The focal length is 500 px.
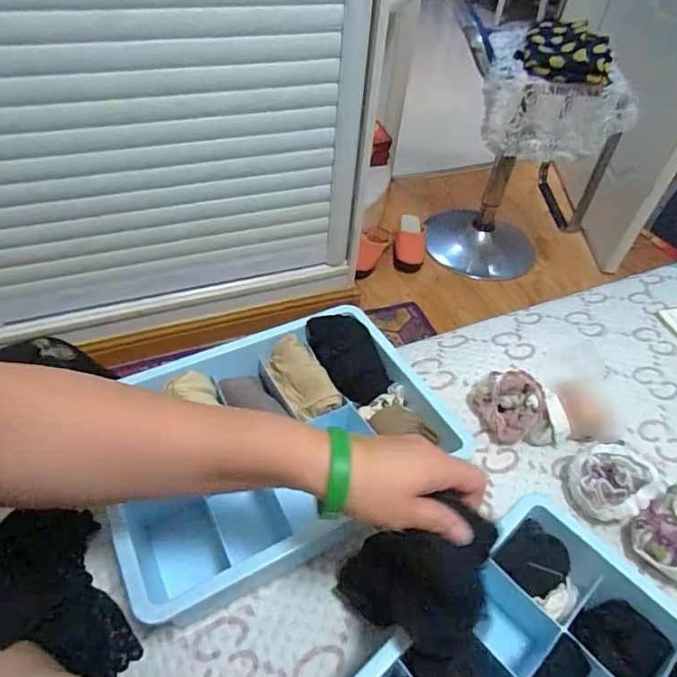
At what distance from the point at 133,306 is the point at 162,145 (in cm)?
35.6

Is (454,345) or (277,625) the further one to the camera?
(454,345)

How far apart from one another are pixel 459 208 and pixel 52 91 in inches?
49.16

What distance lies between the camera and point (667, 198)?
1.550m

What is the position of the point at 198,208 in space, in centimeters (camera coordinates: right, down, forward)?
(-28.0, -25.8, 102.4)

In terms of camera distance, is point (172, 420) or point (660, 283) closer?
point (172, 420)

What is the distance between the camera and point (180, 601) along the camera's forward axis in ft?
1.152

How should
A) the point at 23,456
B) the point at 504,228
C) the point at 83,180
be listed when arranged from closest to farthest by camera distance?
the point at 23,456 < the point at 83,180 < the point at 504,228

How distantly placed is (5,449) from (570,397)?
1.759ft

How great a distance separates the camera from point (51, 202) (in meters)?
0.913

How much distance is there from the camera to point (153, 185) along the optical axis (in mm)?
960

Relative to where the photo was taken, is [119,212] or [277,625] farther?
[119,212]

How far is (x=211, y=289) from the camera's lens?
1.152 meters

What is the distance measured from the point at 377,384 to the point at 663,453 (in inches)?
12.89

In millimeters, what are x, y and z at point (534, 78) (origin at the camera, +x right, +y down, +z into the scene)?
(416, -549, 1078)

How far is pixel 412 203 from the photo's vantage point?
174.1 centimetres

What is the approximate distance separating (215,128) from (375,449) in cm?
78.4

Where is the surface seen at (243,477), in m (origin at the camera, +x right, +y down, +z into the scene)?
(-0.060, 0.088, 0.316)

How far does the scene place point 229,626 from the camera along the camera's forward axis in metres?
0.412

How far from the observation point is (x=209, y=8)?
79.0cm

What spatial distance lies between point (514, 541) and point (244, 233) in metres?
0.858

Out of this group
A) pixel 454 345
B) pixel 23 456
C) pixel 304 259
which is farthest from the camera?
pixel 304 259

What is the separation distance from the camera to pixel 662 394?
0.600m
